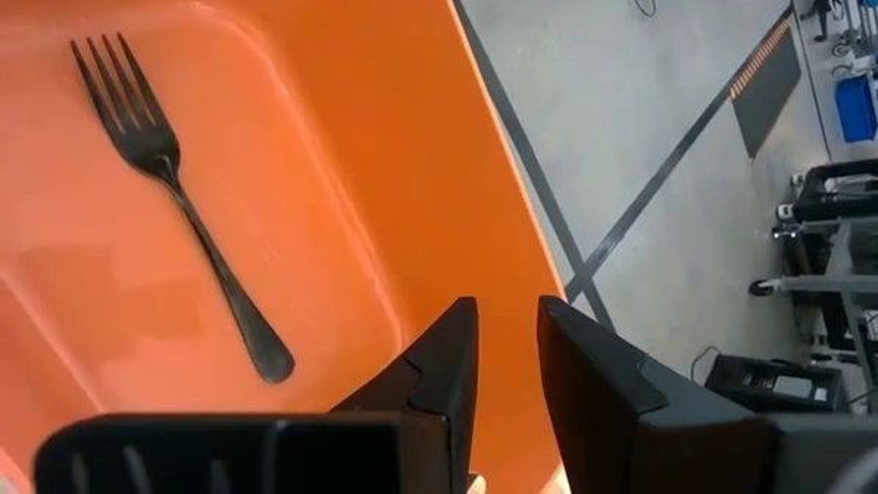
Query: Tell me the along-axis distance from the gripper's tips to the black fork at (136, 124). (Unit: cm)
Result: 12.3 centimetres.
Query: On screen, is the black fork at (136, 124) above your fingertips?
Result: Yes.
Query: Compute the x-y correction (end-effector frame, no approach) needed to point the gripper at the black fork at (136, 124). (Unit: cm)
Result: 16.2 centimetres to the left, 2.6 centimetres up.
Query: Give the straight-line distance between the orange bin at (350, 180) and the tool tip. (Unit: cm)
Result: 18.4 centimetres.
